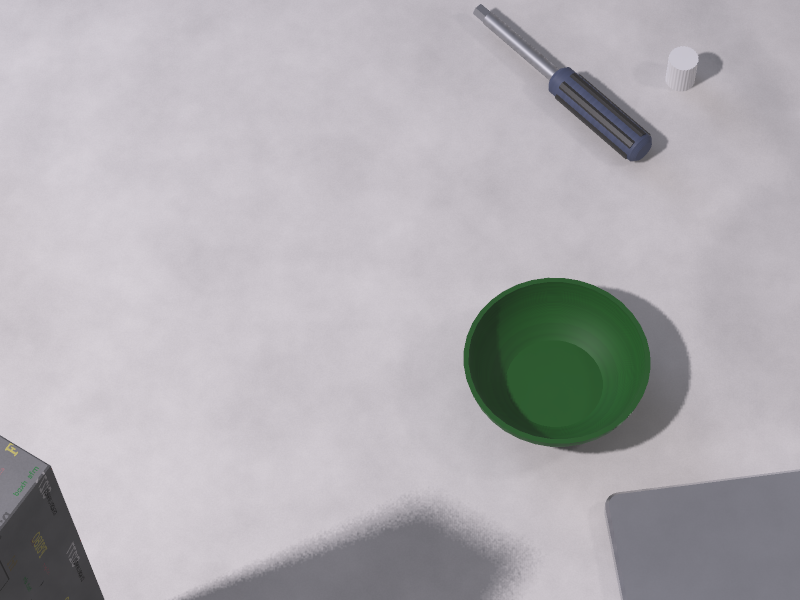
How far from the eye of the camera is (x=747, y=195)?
130.4 centimetres

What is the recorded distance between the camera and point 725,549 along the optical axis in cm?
117.6

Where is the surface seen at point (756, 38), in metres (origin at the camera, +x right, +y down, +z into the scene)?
(0.236, -0.173, 1.362)

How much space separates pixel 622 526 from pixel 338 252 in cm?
25.3

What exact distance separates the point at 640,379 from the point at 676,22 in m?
0.284

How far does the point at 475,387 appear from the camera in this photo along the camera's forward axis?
121.0 centimetres

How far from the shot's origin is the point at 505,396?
4.043 ft

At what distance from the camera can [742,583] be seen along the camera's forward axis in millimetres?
1165

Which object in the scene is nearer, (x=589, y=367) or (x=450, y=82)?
(x=589, y=367)

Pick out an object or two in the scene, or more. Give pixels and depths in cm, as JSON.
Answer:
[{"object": "cap", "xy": [681, 68], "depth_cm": 132.3}]

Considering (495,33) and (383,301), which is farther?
(495,33)

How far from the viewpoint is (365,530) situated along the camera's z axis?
119.8 cm

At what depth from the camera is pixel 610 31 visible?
1.367 meters

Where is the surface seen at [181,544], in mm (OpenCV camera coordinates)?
(-127, 142, 1196)

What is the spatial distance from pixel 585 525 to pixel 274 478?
0.605 feet

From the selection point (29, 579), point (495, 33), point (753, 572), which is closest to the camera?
point (29, 579)

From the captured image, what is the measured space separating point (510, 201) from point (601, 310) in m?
0.108

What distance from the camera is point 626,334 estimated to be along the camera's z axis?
1230mm
